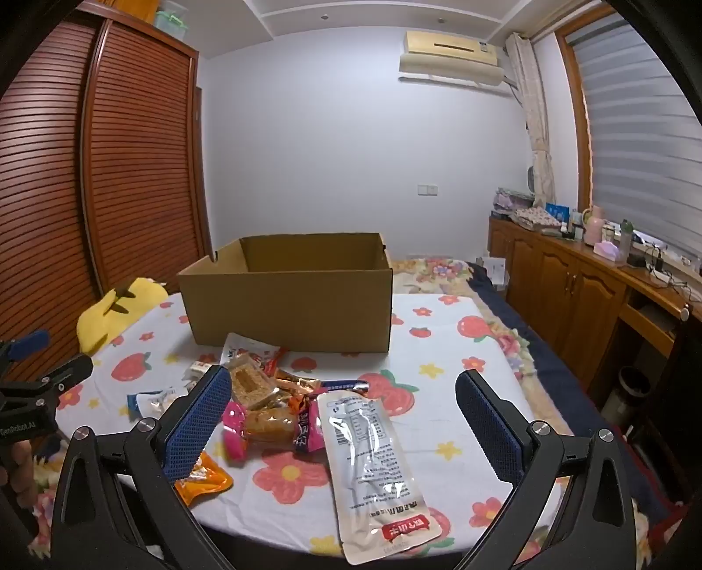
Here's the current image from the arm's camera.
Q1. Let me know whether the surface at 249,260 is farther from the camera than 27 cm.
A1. yes

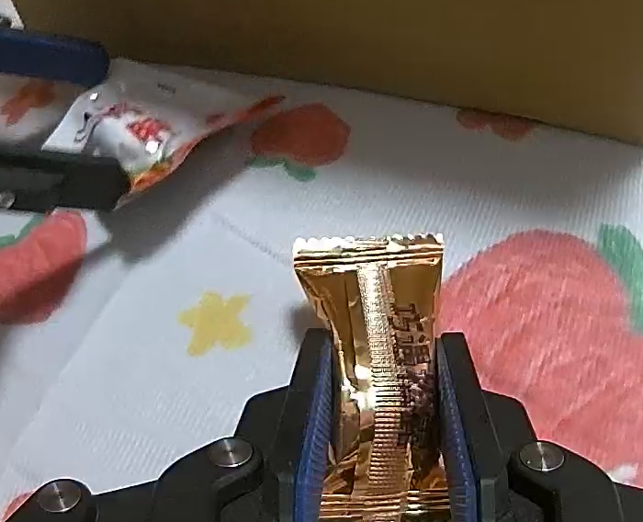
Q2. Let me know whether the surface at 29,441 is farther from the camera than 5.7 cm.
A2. yes

